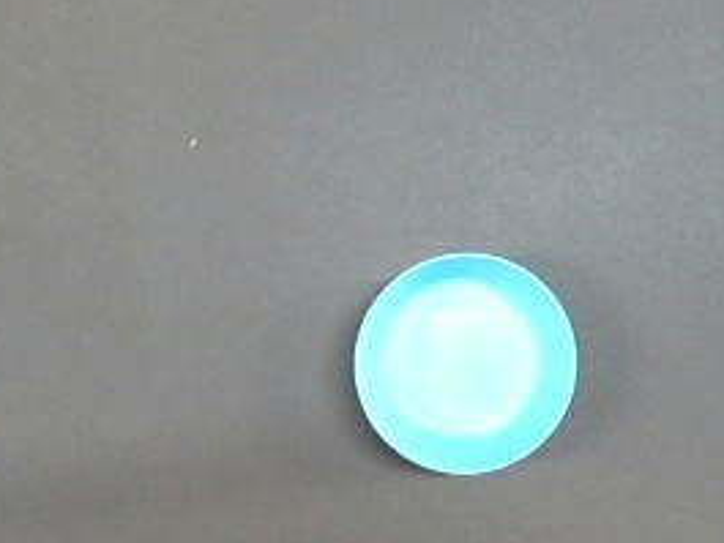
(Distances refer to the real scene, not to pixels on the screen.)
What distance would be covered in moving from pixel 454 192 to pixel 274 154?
104 mm

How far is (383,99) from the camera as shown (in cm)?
61.2

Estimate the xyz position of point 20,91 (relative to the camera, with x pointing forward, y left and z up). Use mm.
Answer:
(617, 193, 100)

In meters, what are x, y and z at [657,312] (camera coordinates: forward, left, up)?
(0.605, -0.168, -0.024)

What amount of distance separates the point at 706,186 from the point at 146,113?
1.044ft

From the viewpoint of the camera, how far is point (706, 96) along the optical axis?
60.6 centimetres

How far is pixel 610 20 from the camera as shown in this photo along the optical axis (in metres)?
0.609

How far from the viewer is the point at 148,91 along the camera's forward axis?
615 millimetres

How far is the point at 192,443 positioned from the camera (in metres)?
0.611

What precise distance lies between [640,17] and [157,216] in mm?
292

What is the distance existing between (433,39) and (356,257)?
128 mm

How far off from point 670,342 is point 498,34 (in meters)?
0.199

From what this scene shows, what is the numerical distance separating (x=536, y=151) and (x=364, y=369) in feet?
0.515

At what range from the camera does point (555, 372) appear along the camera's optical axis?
0.580 meters

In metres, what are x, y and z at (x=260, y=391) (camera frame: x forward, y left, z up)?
(0.610, 0.058, -0.070)

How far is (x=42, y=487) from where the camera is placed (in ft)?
2.009

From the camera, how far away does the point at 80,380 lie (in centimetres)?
61.3

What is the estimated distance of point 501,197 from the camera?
1.998 ft
